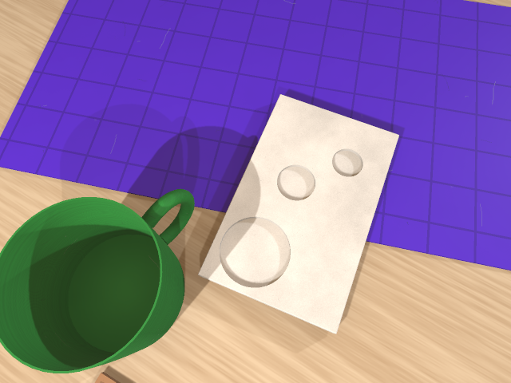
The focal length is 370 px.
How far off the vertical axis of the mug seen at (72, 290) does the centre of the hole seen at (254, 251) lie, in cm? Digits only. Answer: 10
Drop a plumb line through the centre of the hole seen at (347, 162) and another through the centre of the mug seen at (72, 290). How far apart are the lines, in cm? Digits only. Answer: 20
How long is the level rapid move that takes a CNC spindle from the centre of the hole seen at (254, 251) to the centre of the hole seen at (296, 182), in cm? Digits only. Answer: 7
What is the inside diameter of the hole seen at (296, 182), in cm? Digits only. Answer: 3
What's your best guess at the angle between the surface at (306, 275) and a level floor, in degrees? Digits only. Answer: 0
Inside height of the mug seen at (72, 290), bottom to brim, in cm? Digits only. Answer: 8
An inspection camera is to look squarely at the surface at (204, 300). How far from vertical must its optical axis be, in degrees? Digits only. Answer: 0
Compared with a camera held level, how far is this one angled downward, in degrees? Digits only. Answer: 70
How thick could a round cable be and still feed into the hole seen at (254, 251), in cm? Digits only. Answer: 5
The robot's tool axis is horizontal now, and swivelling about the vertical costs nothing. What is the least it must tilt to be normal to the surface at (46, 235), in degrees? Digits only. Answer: 2
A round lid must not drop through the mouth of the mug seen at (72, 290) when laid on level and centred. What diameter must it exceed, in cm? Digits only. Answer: 9
